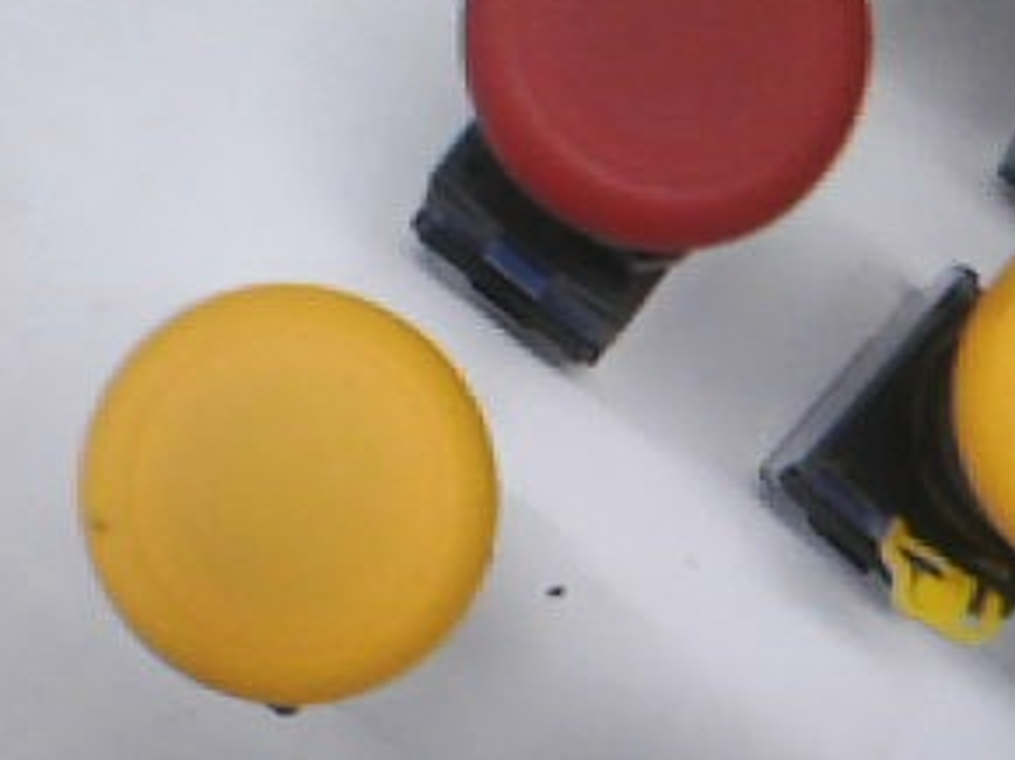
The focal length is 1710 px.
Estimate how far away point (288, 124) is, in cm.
23.1
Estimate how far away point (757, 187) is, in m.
0.159
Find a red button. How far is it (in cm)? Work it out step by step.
Position in the image: (666, 36)
Edge pixels: (467, 40), (869, 40)
Size in pixels = 869 - 467 = 402 px
Actual size ≈ 3.7 cm
Depth = focal length * actual size / size in pixels = 1710 * 3.7 / 402 = 15.7 cm
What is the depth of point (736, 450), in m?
0.235
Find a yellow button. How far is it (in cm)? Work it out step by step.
Position in the image: (285, 481)
Edge pixels: (196, 307), (382, 679)
Size in pixels = sqrt((382 - 196)^2 + (679 - 307)^2) = 416 px
Actual size ≈ 3.8 cm
Depth = focal length * actual size / size in pixels = 1710 * 3.8 / 416 = 15.6 cm
